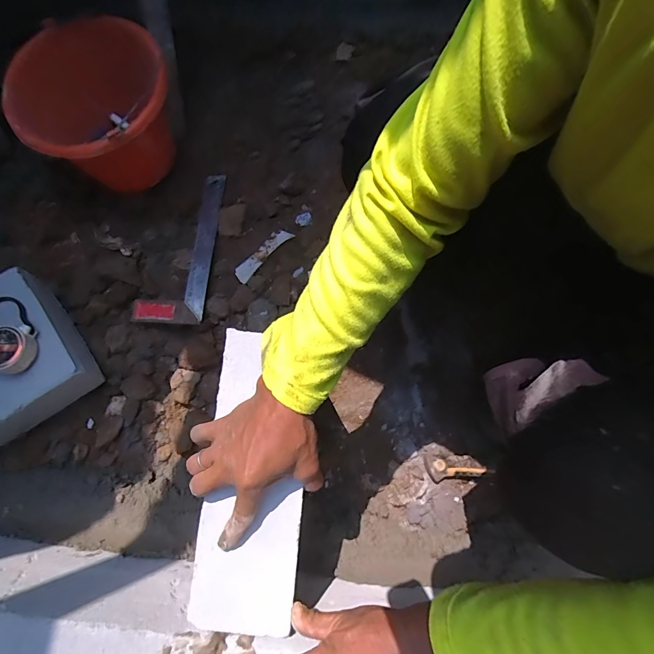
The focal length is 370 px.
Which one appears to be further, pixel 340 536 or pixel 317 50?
pixel 317 50

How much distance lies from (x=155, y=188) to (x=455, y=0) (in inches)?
25.62

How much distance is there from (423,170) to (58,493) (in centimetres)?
64.6

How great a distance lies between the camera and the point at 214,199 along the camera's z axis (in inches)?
27.64

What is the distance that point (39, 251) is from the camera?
0.655 meters

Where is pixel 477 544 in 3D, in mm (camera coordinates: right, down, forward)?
(219, 324, 557)

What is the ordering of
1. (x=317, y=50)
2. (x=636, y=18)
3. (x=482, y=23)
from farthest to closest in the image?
(x=317, y=50), (x=482, y=23), (x=636, y=18)

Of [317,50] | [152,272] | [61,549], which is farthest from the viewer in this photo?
[317,50]

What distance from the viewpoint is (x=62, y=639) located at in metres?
0.312

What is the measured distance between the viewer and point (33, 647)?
1.012 ft

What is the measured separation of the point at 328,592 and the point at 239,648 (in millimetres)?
153

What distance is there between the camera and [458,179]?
27.4 cm

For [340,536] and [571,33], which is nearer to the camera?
[571,33]

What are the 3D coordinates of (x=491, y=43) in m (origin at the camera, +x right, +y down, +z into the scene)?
(0.090, -0.156, 0.219)

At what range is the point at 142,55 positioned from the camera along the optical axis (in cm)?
64.0

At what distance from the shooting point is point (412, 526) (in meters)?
0.586

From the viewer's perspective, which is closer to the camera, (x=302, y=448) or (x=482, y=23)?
(x=482, y=23)

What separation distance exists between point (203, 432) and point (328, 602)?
0.854ft

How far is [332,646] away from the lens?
1.001ft

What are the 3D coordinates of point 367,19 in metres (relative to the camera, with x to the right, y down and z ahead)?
(0.073, -0.593, 0.750)

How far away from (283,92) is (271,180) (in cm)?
19.5

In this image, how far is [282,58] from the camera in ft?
2.540

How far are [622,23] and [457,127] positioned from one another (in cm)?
8.5
